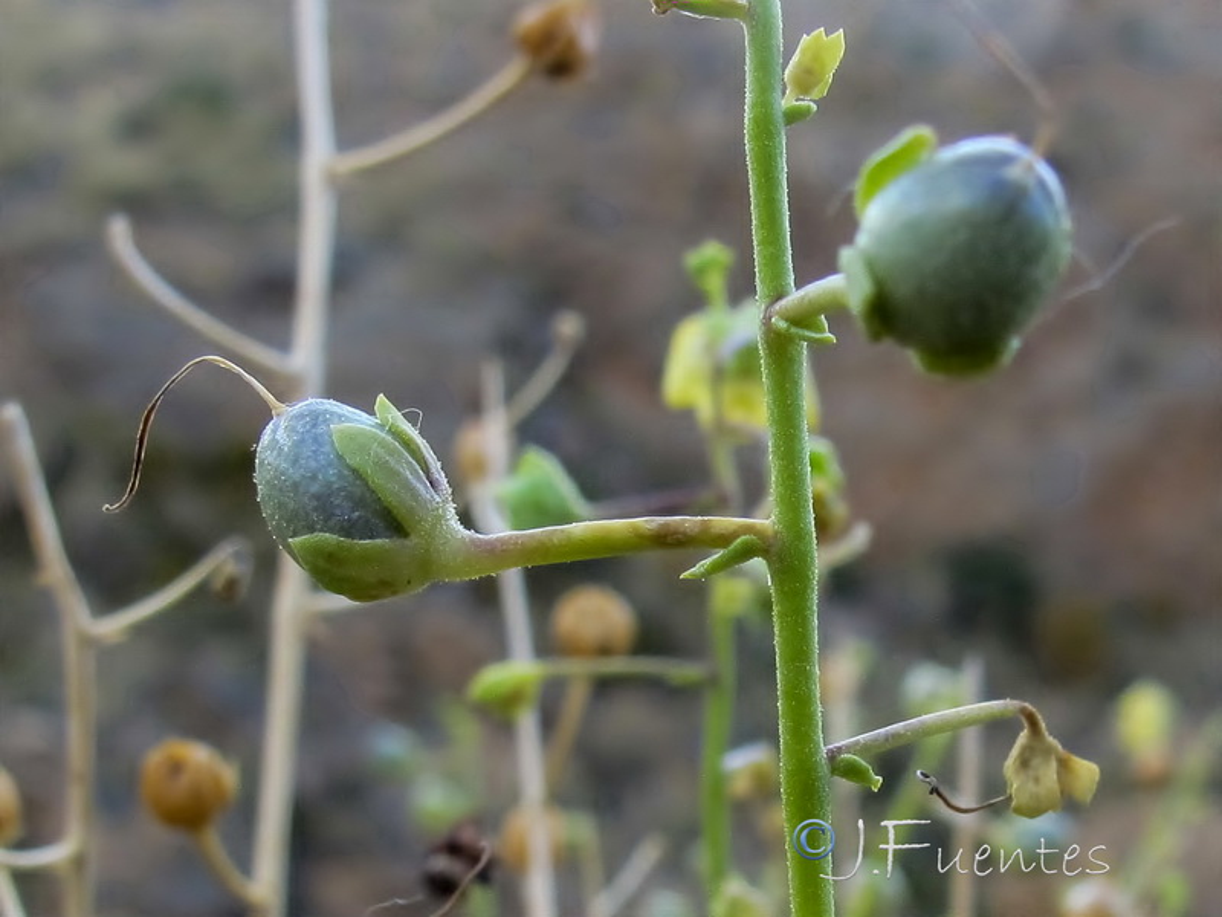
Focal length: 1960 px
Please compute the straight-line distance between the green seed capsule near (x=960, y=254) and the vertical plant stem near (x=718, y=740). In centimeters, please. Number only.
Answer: 3.6
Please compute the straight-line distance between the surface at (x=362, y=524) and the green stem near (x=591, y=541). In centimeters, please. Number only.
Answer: 0.7
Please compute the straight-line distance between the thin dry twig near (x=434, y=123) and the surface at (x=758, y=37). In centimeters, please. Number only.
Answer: 4.2
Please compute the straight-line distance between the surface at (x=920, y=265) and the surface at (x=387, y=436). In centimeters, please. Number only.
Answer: 1.8
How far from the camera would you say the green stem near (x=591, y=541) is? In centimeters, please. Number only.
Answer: 6.2
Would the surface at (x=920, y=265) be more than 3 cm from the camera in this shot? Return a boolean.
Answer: true
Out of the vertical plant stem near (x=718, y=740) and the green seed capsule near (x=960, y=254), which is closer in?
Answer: green seed capsule
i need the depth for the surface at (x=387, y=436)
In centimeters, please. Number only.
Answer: 6.4
